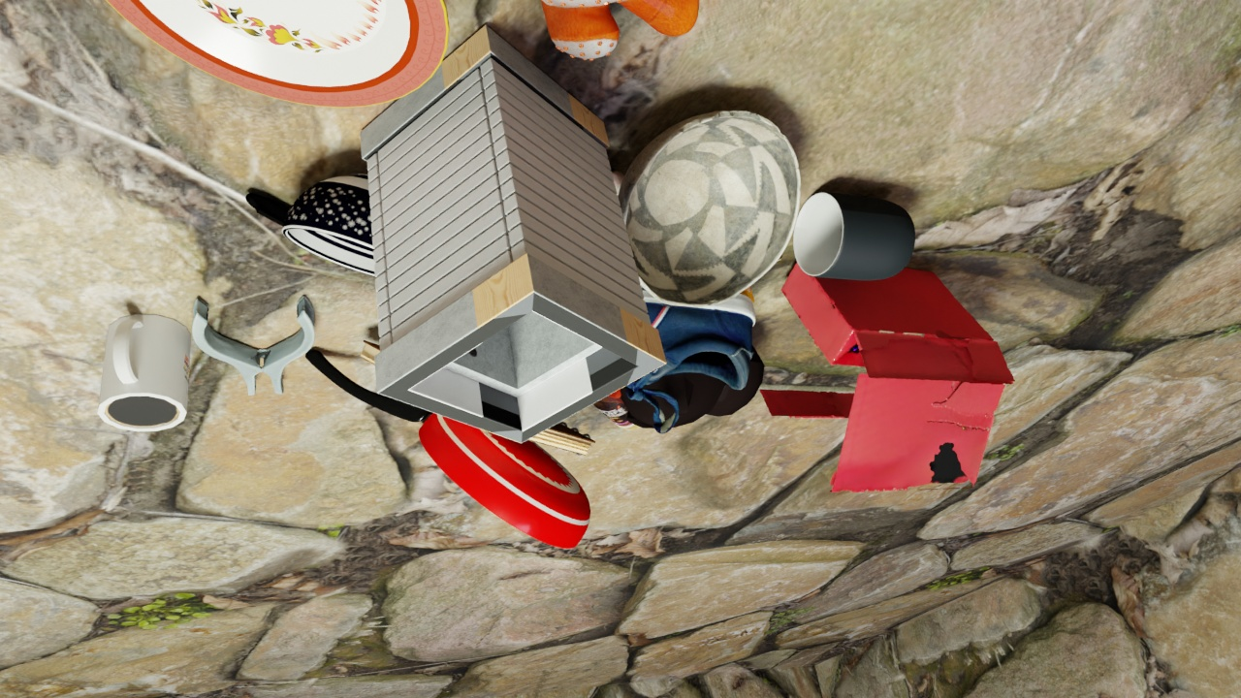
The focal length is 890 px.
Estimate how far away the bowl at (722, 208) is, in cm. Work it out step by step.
Edge pixels: (711, 113), (711, 304)
Physical span: about 17.3 cm
Span in the image = 304 - 113 = 191 px
Distance from the camera = focal length * physical span / span in the image = 890 * 17.3 / 191 = 80.6 cm
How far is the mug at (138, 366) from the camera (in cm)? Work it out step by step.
Edge pixels: (144, 314), (144, 431)
Physical span: about 11.3 cm
Span in the image = 431 - 314 = 117 px
Distance from the camera = focal length * physical span / span in the image = 890 * 11.3 / 117 = 86.0 cm
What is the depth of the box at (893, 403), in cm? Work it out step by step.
Edge pixels: (763, 391), (1002, 391)
Physical span: about 25.8 cm
Span in the image = 1002 - 763 = 239 px
Distance from the camera = focal length * physical span / span in the image = 890 * 25.8 / 239 = 96.1 cm
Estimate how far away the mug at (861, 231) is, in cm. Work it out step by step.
Edge pixels: (792, 236), (915, 236)
Physical span: about 12.7 cm
Span in the image = 915 - 792 = 123 px
Distance from the camera = focal length * physical span / span in the image = 890 * 12.7 / 123 = 91.9 cm
